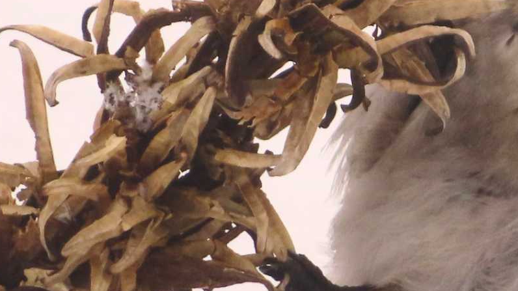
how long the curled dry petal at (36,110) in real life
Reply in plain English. The longest measurement of the curled dry petal at (36,110) is around 0.016 m.
